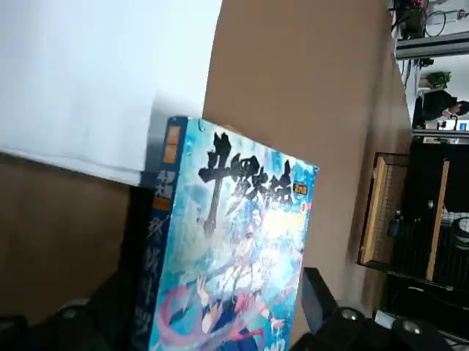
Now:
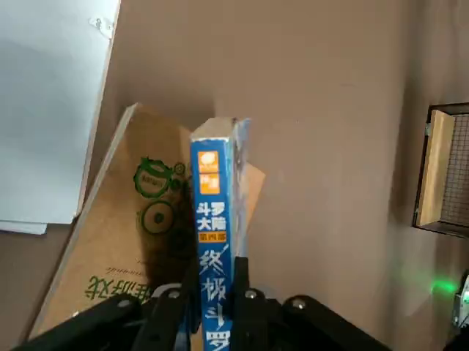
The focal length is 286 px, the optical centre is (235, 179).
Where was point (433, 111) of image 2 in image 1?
[378, 157]
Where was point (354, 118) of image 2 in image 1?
[342, 146]
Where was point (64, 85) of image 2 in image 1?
out of view
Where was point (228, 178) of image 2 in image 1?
moved
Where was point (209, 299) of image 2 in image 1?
moved
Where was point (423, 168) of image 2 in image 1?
[368, 208]
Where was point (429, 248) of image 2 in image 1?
[362, 285]
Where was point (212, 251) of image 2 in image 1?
moved
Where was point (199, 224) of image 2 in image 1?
moved
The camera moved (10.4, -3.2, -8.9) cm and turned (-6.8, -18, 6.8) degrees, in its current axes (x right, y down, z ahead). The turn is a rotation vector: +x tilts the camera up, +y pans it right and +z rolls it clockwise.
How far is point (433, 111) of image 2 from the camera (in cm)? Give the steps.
In image 1: (378, 157)
Lens distortion: small
With the camera's turn undone = (378, 157) rotated by (6.8, 18, -6.8) degrees = (515, 84)
Disparity in x = 515 - 433 = 82 px
Pixels from centre = 515 - 235 = 280 px
Depth = (focal length * move right - pixels from centre * move ahead) / disparity = (286 * 10.4 - 280 * (-8.9)) / 82 = (2974.4 - (-2492)) / 82 = 5466.4 / 82 = 66.7 cm
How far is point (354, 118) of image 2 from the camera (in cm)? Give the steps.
In image 1: (342, 146)
Lens distortion: small
With the camera's turn undone = (342, 146) rotated by (6.8, 18, -6.8) degrees = (459, 79)
Disparity in x = 459 - 354 = 105 px
Pixels from centre = 459 - 235 = 224 px
Depth = (focal length * move right - pixels from centre * move ahead) / disparity = (286 * 10.4 - 224 * (-8.9)) / 105 = (2974.4 - (-1993.6)) / 105 = 4968 / 105 = 47.3 cm
